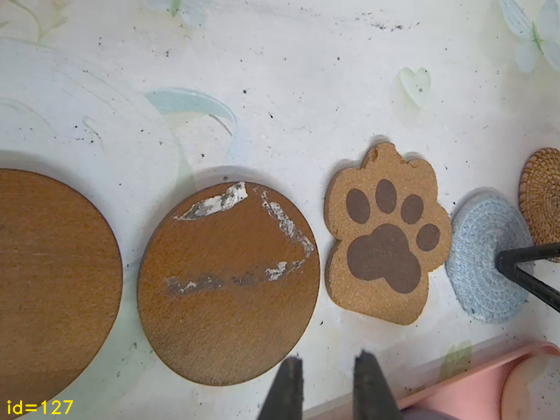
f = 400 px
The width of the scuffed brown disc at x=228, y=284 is eleven centimetres.
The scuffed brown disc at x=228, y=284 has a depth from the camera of twenty-four centimetres.
